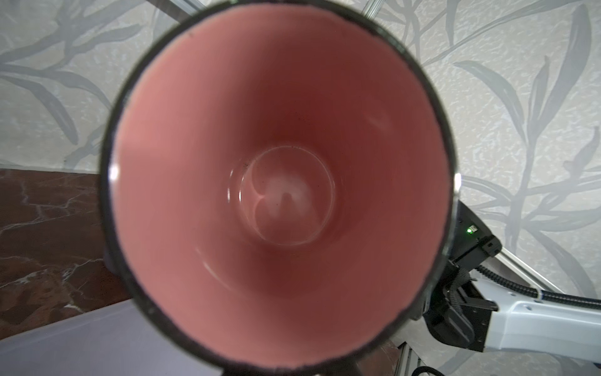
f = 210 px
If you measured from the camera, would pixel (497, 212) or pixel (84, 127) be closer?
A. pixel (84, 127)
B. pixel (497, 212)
A.
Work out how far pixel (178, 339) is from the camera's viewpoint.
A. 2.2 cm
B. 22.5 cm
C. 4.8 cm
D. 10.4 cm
C.
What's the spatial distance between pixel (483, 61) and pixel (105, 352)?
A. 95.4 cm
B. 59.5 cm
A.
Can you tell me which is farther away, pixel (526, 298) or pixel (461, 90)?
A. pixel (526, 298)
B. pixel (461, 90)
B.
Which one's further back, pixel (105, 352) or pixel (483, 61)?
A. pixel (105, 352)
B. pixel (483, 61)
B.
